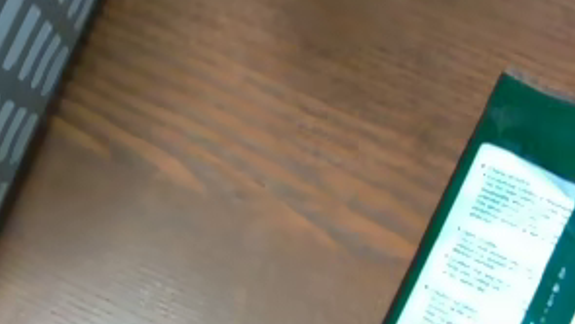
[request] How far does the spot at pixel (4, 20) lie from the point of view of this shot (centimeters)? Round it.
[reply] approx. 20 centimeters
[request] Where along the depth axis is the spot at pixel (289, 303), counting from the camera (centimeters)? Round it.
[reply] approx. 34 centimeters
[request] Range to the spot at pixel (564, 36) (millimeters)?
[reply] approx. 364 millimeters
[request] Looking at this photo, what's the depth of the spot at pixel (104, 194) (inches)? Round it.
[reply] approx. 13 inches
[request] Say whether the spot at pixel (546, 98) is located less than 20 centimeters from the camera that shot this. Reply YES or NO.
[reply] NO
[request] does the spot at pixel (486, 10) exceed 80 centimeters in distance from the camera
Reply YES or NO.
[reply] NO
